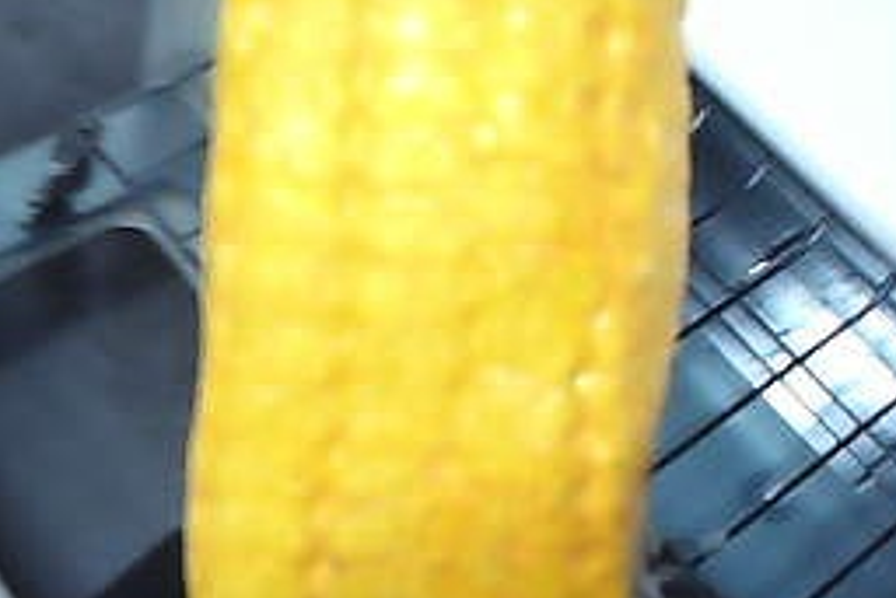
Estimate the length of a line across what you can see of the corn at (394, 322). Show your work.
True size ≈ 3.2 cm
Endpoints: (200, 311), (675, 340)
Size in pixels = √((675 − 200)² + (340 − 311)²) = 476 px
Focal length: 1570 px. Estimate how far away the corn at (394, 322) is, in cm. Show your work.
Distance = focal length × true size ÷ size in pixels = 1570 × 3.2 ÷ 476 = 10.6 cm
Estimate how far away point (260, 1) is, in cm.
10.1
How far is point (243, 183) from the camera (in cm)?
10.2
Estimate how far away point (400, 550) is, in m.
0.102
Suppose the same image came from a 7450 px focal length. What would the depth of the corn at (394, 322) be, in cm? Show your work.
Distance = focal length × true size ÷ size in pixels = 7450 × 3.2 ÷ 476 = 50.1 cm
